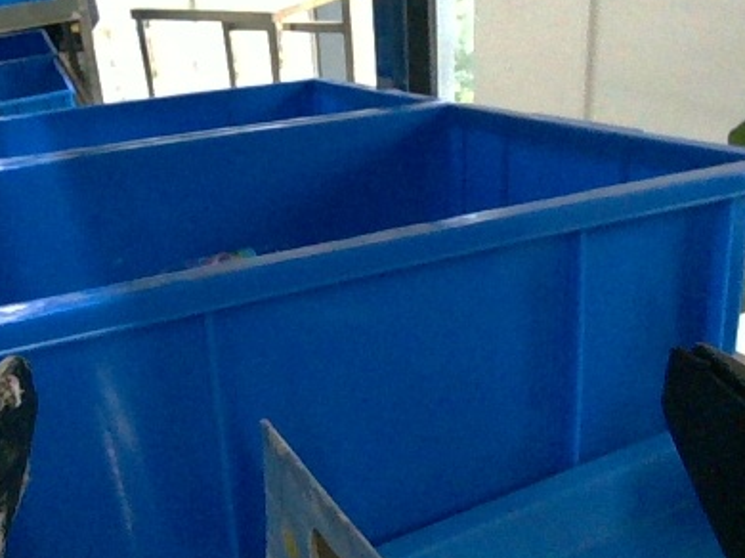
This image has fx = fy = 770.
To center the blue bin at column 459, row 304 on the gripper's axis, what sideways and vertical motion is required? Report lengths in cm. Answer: right: 7.5 centimeters and down: 16.2 centimeters
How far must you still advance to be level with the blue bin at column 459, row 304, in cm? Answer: 22.1 centimeters
